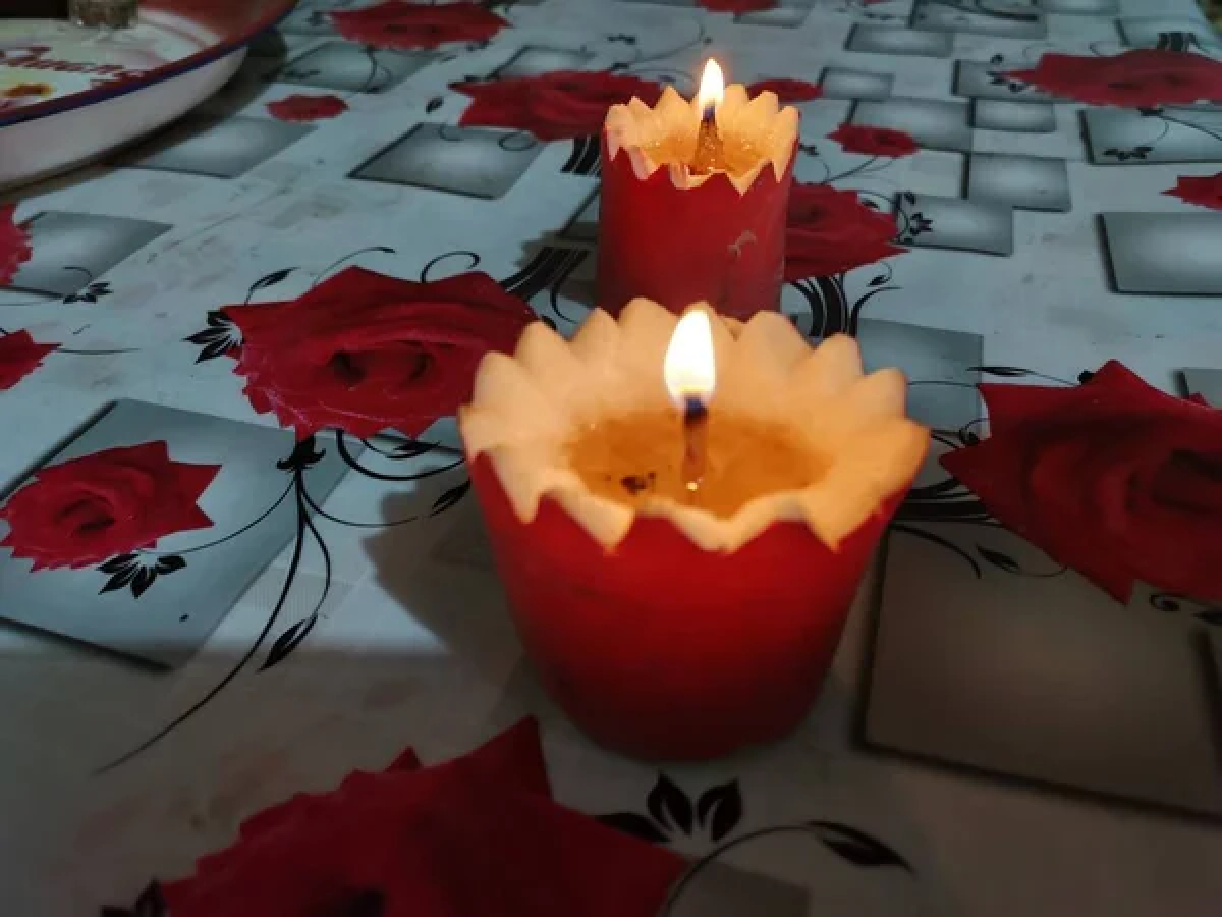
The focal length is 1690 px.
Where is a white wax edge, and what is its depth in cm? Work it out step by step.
Pixel: (748, 386)
Opposite edges: (467, 406), (927, 435)
Span in the image = √((927 - 467)² + (435 - 406)²) = 461 px
True span ≈ 6.7 cm
Depth = focal length · true span / span in the image = 1690 · 6.7 / 461 = 24.6 cm
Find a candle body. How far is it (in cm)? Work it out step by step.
Pixel: (677, 624)
Opposite edges: (510, 600), (836, 644)
Span in the image = √((836 - 510)² + (644 - 600)²) = 329 px
True span ≈ 4.6 cm
Depth = focal length · true span / span in the image = 1690 · 4.6 / 329 = 23.6 cm
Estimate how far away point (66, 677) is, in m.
0.260
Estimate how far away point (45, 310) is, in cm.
35.9
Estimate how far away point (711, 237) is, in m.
0.325
